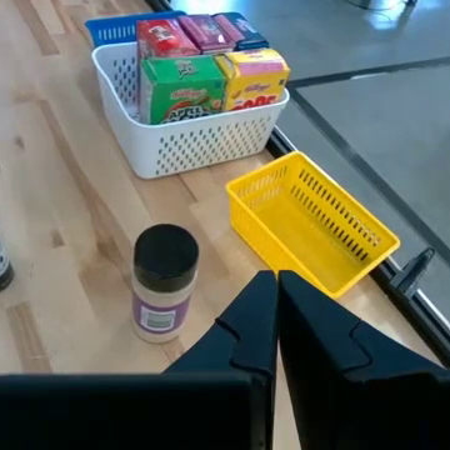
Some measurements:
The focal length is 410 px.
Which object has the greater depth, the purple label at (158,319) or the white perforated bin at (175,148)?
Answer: The white perforated bin is further away.
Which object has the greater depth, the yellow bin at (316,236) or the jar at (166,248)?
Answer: The yellow bin is further away.
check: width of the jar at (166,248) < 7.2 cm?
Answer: yes
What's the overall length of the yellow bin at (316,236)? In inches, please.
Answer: close to 6.3 in
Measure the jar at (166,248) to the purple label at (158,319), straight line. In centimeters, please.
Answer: That's roughly 7.0 cm.
